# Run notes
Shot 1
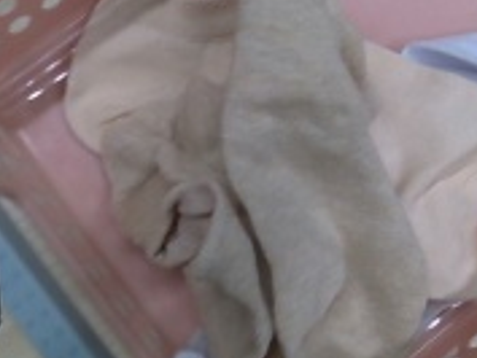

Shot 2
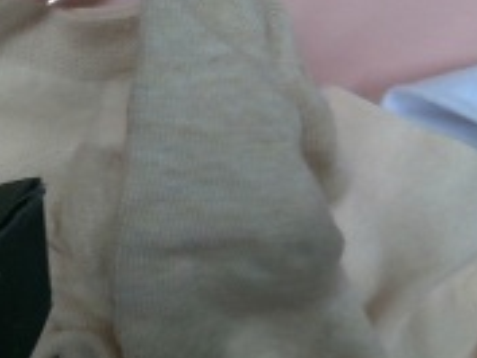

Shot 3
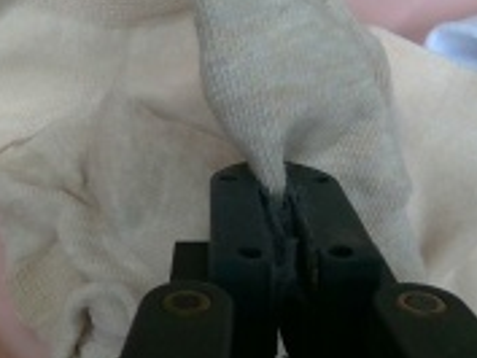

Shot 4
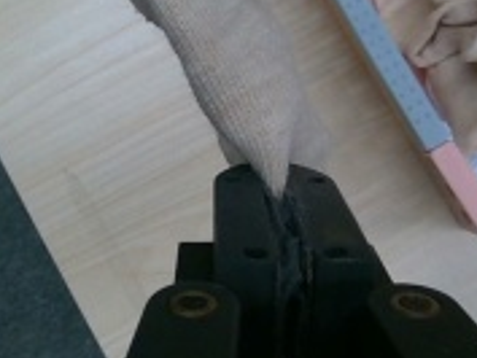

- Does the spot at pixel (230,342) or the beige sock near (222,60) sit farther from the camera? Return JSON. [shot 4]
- {"estimate": "beige sock near (222,60)"}
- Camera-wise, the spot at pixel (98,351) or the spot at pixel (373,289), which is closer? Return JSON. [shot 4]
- {"estimate": "spot at pixel (373,289)"}
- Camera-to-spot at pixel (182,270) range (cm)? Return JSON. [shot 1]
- {"estimate_cm": 22.5}
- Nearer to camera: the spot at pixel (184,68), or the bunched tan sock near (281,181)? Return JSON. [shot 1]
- {"estimate": "bunched tan sock near (281,181)"}
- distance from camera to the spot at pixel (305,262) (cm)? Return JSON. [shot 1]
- {"estimate_cm": 18.3}
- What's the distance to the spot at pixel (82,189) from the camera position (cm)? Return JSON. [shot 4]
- {"estimate_cm": 32.2}
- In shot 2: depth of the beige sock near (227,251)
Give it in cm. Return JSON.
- {"estimate_cm": 10.9}
